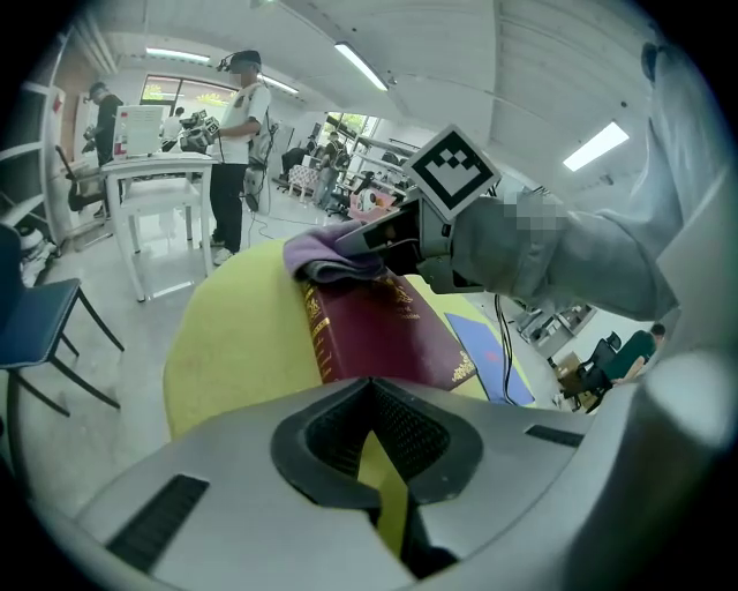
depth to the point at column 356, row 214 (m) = 3.1
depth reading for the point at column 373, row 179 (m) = 3.4
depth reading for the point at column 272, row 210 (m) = 2.6
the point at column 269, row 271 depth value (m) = 0.2
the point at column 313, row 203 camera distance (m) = 3.8
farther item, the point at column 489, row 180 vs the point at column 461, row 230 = point at column 461, row 230
